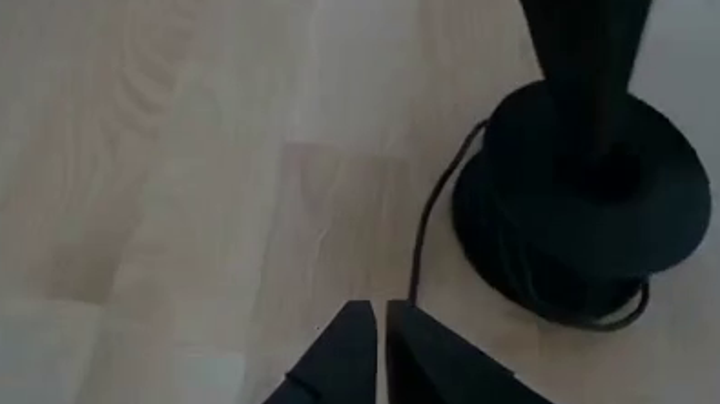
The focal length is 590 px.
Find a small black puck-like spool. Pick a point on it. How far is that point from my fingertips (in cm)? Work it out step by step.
Where the fingertips would meet: at (382, 323), depth ≈ 10.9 cm
Small black puck-like spool: at (567, 235), depth ≈ 16.2 cm
Forward = object depth - fingertip depth = 16.2 - 10.9 = 5.3 cm
Right of the fingertips ≈ 5.6 cm
Down from the fingertips ≈ -1.5 cm
Straight-line distance = √(forward² + right² + down²) = √(5.3² + 5.6² + (-1.5)²) = 7.9 cm
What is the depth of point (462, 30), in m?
0.240
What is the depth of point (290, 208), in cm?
19.5
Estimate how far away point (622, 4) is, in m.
0.133
